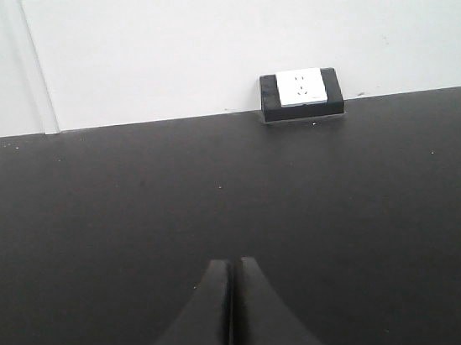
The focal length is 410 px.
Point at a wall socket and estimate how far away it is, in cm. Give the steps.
Position in the image: (301, 87)
Edges: (278, 90), (324, 84)
Apparent size = √((324 - 278)² + (90 - 84)²) = 46 px
Real size ≈ 8.7 cm
Depth = focal length · real size / apparent size = 410 · 8.7 / 46 = 77.5 cm
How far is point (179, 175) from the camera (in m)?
0.600
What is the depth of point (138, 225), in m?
0.481
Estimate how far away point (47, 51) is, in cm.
79.7
